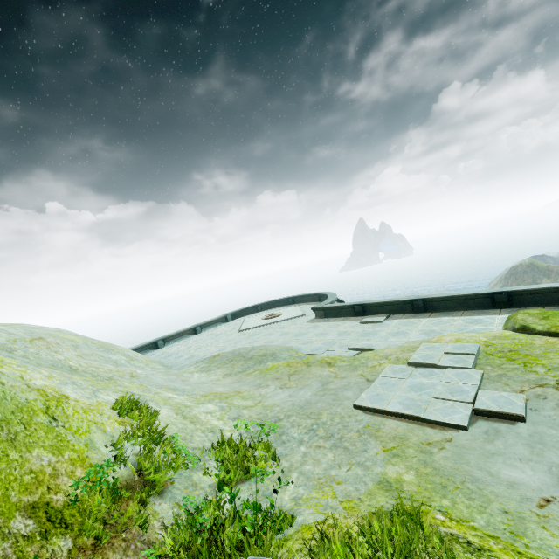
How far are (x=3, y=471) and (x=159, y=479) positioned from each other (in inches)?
77.4

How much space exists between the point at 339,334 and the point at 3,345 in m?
13.4

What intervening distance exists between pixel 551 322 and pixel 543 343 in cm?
132

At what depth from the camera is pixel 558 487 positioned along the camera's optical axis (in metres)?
3.92

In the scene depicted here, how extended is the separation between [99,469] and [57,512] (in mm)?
671

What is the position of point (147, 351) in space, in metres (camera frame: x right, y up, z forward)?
(-10.91, -5.94, 23.05)

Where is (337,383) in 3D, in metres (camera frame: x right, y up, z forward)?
(1.76, -3.17, 8.48)

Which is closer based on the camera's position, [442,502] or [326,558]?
[326,558]

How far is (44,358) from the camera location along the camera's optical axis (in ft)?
24.1

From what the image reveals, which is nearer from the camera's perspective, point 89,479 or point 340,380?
point 89,479

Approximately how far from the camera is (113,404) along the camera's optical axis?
5.87 meters

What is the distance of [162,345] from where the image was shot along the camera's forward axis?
78.1 feet

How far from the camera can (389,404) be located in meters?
6.50

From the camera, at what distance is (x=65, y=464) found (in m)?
4.11

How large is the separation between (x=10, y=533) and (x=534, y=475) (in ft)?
22.9

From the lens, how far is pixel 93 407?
17.5 ft

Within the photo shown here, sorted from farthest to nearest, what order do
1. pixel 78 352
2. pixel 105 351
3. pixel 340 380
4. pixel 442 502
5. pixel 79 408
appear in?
1. pixel 105 351
2. pixel 78 352
3. pixel 340 380
4. pixel 79 408
5. pixel 442 502

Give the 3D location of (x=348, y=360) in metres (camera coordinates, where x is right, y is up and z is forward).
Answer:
(2.51, -2.92, 10.12)

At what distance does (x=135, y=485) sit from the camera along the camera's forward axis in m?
4.43

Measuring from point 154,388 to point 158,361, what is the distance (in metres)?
10.6

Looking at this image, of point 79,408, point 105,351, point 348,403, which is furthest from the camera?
point 105,351

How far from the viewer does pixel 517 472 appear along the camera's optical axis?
4.29 metres

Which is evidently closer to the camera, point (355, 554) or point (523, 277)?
point (355, 554)
